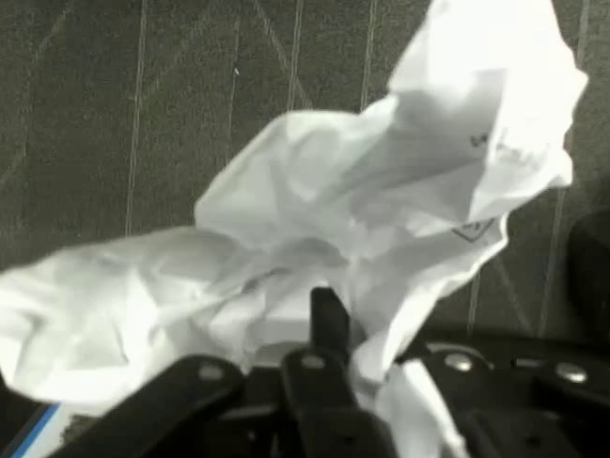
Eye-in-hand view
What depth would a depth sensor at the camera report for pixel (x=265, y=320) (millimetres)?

167 millimetres.

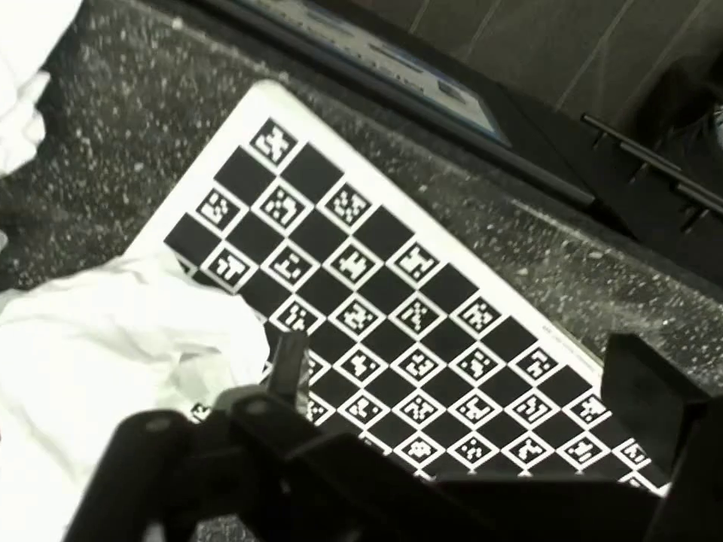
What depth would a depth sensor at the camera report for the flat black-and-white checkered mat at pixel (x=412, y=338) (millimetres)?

263 millimetres.

